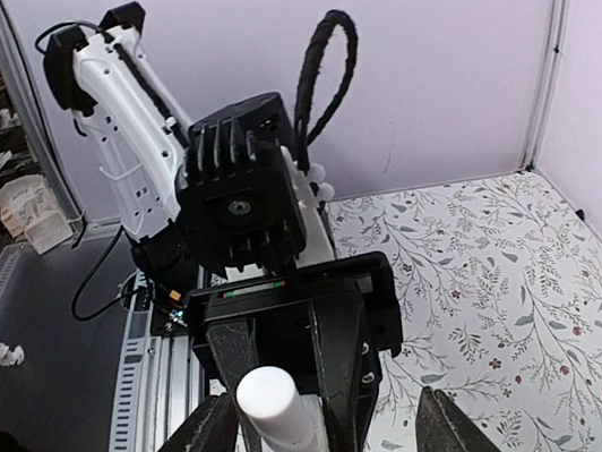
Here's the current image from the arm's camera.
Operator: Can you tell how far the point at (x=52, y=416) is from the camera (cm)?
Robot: I'd say 43.8 cm.
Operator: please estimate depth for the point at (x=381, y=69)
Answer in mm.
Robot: Roughly 641 mm.
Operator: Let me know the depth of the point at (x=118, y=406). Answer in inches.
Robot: 17.9 in, roughly.
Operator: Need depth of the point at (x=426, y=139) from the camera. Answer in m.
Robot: Approximately 0.746 m.
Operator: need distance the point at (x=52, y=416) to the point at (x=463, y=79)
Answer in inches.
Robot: Somewhere around 35.9 in.
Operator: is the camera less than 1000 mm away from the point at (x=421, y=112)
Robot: yes
